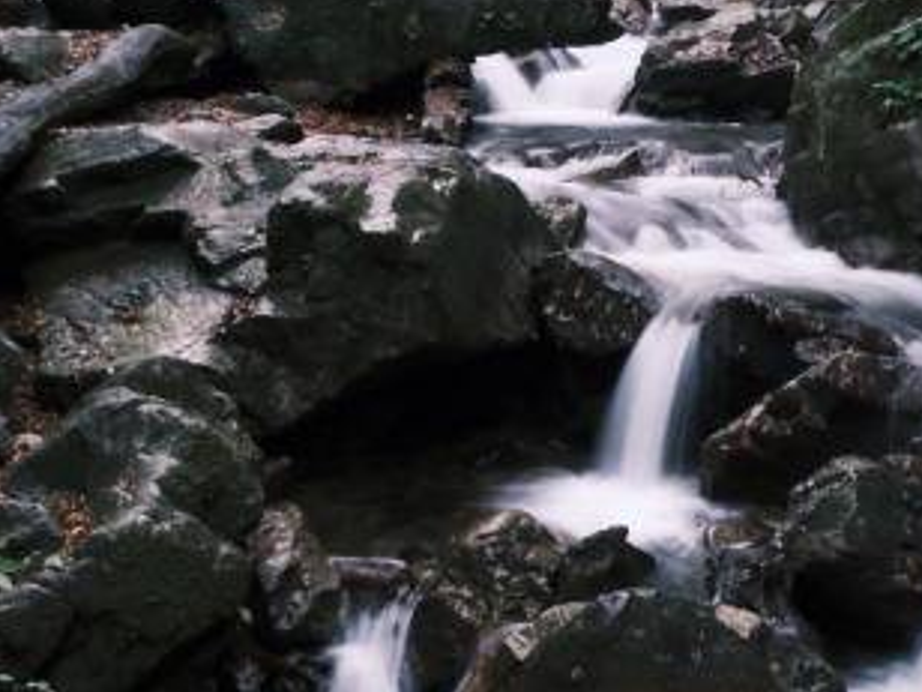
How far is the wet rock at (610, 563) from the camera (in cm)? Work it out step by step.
Edge pixels: (552, 582), (656, 561)
Physical span ≈ 39.3 cm
Apparent span = √((656 - 552)² + (582 - 561)²) = 106 px
Focal length ≈ 1700 px
Depth = focal length × physical span / apparent span = 1700 × 39.3 / 106 = 630.3 cm
